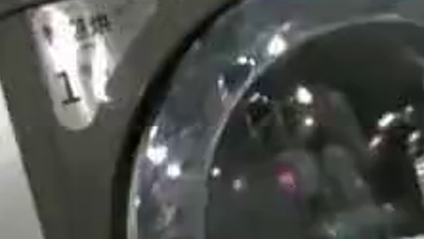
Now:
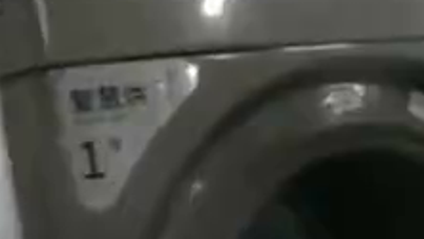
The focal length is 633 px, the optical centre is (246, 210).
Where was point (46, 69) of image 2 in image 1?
[23, 10]
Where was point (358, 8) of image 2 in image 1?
out of view
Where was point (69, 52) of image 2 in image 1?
out of view
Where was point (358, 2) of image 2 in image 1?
out of view
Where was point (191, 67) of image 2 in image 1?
out of view
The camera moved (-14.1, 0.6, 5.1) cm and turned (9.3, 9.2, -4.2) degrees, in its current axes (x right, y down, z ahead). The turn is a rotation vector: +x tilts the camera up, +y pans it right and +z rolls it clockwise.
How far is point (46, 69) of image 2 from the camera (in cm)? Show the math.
Same point in image 1: (23, 10)
Lens distortion: small
Without the rotation = (23, 10) rotated by (-9.3, -9.2, 4.2) degrees = (-75, 89)
Shift in x = -75 - 46 = -121 px
Pixels from centre = -75 - 246 = -321 px
Depth = (focal length · move right - pixels from centre · move ahead) / shift = (633 · (-14.1) - (-321) · 5.1) / (-121) = (-8925.3 - (-1637.1)) / (-121) = -7288.2 / (-121) = 60.2 cm
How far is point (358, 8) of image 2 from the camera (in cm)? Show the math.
Same point in image 1: out of view, so can't triangulate
Estimated depth ≈ 68.7 cm
